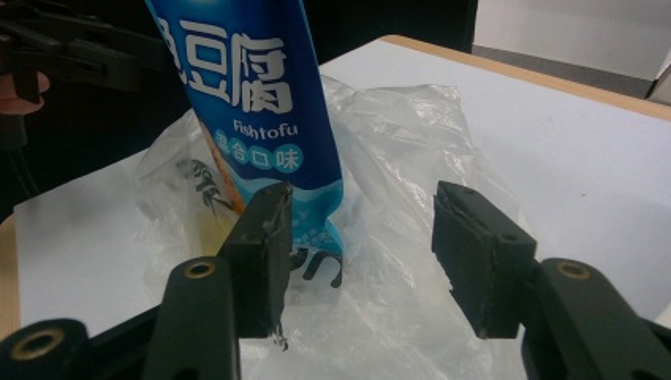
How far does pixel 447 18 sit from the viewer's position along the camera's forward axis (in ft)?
4.063

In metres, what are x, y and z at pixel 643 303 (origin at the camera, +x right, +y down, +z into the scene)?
(0.177, 0.065, 0.196)

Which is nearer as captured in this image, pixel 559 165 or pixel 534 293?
pixel 534 293

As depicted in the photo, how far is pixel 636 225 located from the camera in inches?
9.13

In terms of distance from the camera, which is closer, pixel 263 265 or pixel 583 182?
pixel 263 265

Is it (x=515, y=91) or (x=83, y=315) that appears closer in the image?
(x=83, y=315)

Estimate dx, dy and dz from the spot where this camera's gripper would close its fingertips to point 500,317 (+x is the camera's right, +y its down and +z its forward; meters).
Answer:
(0.027, 0.021, -0.039)

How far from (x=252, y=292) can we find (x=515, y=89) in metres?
0.389

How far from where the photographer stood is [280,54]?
14.5 cm

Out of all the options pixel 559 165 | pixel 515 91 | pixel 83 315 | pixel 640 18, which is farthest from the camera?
pixel 640 18

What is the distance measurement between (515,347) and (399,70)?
35.1 centimetres

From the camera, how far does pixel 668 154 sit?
0.902 feet

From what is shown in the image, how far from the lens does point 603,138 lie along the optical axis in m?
0.297

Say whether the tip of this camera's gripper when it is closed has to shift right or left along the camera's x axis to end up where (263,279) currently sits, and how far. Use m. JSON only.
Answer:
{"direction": "left", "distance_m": 0.024}

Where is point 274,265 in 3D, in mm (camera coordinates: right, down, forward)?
(-14, 17, 77)

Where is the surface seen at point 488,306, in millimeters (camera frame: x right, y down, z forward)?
(33, 25, 74)

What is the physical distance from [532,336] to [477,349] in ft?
0.467

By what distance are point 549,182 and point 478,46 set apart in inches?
67.56

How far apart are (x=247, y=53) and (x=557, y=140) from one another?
0.929ft

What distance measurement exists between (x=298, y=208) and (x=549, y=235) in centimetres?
17.5

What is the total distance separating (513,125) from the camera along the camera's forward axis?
0.327m

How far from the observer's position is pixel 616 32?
51.21 inches

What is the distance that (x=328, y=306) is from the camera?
21.6 cm

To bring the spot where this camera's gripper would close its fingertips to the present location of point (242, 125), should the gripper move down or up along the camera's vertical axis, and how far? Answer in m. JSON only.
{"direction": "up", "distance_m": 0.039}

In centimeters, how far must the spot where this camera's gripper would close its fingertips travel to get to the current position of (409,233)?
12.9

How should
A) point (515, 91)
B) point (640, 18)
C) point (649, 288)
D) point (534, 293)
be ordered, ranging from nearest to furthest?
point (534, 293) → point (649, 288) → point (515, 91) → point (640, 18)

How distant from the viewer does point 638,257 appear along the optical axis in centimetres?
21.6
